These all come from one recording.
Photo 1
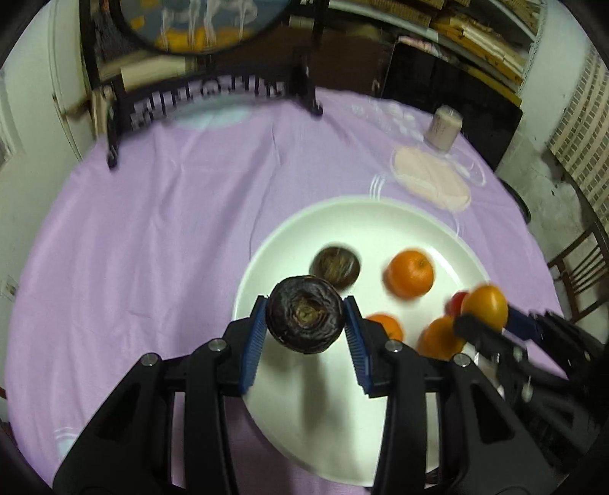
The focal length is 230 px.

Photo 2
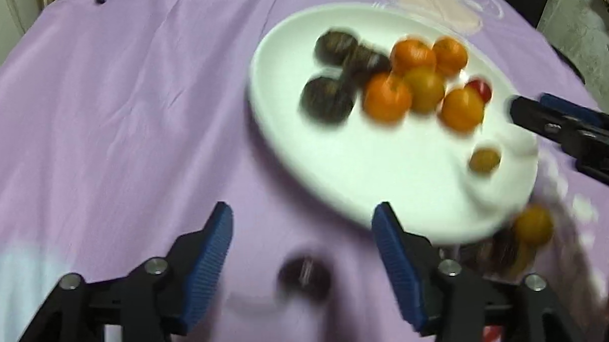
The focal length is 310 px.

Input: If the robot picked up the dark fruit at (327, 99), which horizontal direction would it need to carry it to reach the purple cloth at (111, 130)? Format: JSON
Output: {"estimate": "left"}
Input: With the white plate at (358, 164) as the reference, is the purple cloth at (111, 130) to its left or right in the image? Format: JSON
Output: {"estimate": "left"}
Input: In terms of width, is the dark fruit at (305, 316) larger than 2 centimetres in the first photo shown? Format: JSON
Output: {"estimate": true}
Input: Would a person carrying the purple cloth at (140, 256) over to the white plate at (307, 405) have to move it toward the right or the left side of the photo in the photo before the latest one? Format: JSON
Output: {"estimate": "right"}
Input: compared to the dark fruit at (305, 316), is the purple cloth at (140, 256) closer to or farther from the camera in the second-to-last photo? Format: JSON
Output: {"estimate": "farther"}
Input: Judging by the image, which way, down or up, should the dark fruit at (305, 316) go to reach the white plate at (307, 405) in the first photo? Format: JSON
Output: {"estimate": "down"}
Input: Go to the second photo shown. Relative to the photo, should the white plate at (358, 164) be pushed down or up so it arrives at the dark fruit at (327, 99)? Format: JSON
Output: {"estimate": "up"}
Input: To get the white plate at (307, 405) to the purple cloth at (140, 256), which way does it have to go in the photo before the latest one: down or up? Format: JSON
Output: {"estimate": "up"}
